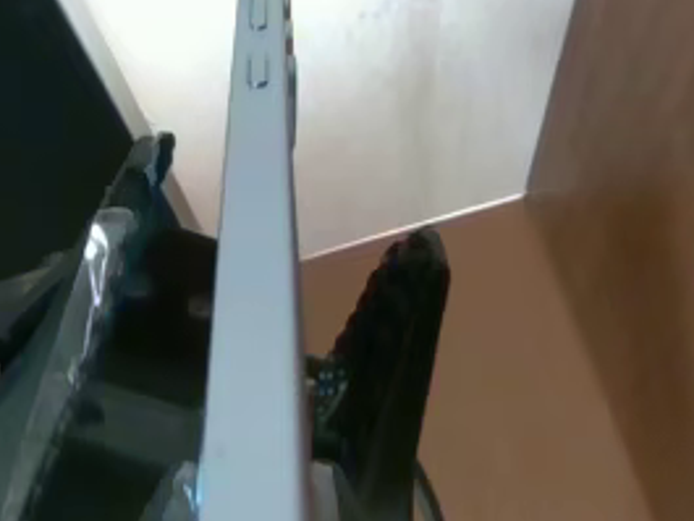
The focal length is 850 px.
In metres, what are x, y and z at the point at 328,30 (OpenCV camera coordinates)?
(-0.015, -0.178, 0.648)

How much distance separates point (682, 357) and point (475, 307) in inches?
11.77

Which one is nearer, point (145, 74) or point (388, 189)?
point (145, 74)

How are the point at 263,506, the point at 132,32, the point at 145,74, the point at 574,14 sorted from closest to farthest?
the point at 263,506 < the point at 132,32 < the point at 145,74 < the point at 574,14

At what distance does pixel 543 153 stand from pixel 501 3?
0.24 m

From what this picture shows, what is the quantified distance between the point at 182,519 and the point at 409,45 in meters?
0.65

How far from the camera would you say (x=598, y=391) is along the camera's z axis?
0.90 m

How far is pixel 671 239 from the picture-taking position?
25.07 inches

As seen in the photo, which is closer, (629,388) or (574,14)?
(574,14)

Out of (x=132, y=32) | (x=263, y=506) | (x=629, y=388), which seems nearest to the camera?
(x=263, y=506)

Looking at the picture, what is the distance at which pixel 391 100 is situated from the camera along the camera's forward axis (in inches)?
29.85

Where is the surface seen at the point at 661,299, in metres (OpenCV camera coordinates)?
(0.242, 0.029, 0.690)

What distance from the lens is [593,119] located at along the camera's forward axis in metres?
0.72

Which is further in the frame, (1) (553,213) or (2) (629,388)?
(1) (553,213)

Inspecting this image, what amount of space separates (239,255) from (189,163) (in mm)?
692

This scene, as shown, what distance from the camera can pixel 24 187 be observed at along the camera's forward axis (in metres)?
1.09

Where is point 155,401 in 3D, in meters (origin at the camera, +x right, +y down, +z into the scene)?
(-0.043, 0.031, 0.190)

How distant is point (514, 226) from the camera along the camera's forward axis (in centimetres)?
98.3

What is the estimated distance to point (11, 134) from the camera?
0.98 meters

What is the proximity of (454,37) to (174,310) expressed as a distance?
0.53 metres

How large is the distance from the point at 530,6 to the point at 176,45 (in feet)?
0.94

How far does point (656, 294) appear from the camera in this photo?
2.272 ft

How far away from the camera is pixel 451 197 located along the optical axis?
0.97 m
